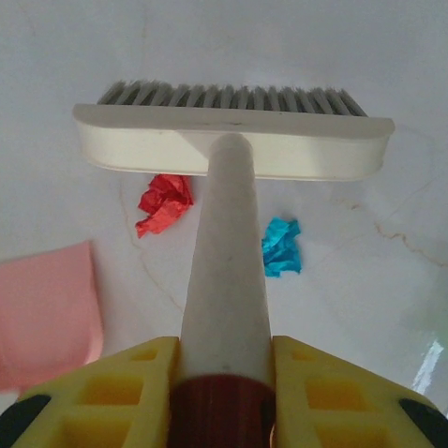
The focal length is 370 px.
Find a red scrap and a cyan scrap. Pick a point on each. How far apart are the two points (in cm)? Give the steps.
Red scrap: pixel (164, 204), depth ≈ 30.0 cm
Cyan scrap: pixel (280, 246), depth ≈ 28.5 cm
Difference across the image ≈ 9.8 cm
Depth difference = 30.0 - 28.5 = 1.5 cm
Straight-line distance = √(difference across the image² + depth difference²) = √(9.8² + 1.5²) = 9.9 cm
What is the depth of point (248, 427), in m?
0.07
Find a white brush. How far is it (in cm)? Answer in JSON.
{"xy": [234, 141], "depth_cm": 15.3}
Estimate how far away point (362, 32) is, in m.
0.26
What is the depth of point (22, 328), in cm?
40.1
